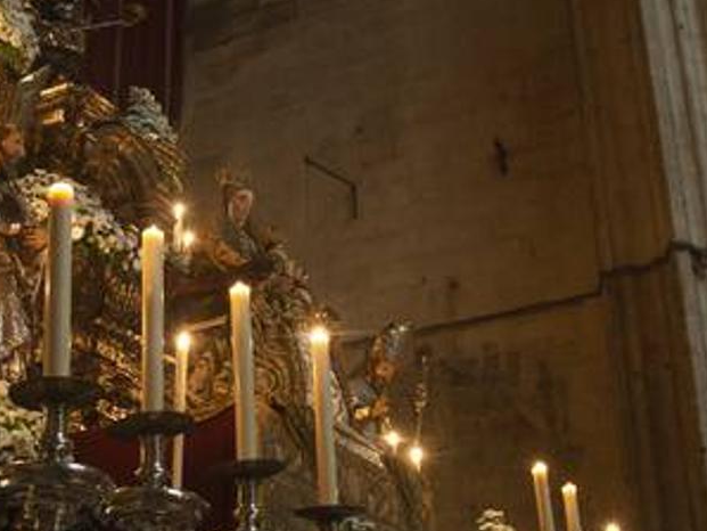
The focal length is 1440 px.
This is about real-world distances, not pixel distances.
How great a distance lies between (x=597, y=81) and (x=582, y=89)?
15 centimetres

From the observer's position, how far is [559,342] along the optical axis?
8.17 meters

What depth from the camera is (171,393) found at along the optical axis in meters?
4.30

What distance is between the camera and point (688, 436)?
264 inches

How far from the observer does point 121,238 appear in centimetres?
447

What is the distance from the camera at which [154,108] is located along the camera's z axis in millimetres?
5317

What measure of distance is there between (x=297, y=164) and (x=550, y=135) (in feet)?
5.37

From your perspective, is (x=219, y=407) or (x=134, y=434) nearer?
(x=134, y=434)

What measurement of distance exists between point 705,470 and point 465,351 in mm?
2087

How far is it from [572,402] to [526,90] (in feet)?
6.77

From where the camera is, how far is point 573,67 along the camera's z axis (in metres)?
8.85

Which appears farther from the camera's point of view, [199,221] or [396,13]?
[396,13]

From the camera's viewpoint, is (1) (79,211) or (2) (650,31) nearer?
(1) (79,211)

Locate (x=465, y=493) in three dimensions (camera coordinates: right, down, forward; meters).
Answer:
(0.62, 1.26, 8.03)

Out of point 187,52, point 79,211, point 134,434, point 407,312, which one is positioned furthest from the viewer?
point 187,52

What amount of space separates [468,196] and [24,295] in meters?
4.77

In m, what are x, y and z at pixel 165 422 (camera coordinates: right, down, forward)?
(-0.27, 0.23, 2.07)

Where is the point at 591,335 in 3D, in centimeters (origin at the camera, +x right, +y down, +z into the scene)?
(131, 39, 808)

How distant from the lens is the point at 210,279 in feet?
16.1

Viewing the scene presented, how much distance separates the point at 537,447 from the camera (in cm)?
801

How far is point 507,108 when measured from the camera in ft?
29.4

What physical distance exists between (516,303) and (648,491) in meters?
1.87

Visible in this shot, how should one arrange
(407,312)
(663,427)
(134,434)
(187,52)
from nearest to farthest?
(134,434) → (663,427) → (407,312) → (187,52)
